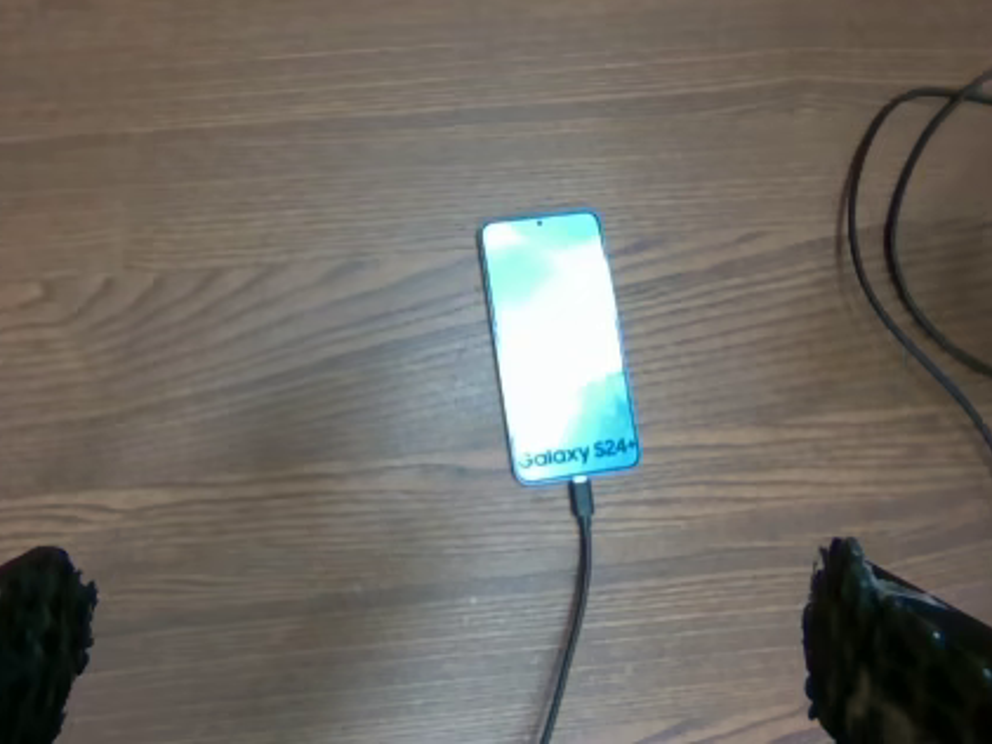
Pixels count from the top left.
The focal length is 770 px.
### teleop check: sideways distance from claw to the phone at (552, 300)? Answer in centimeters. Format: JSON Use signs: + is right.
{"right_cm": 5.7}

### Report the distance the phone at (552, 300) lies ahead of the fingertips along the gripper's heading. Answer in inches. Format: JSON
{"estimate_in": 13.7}

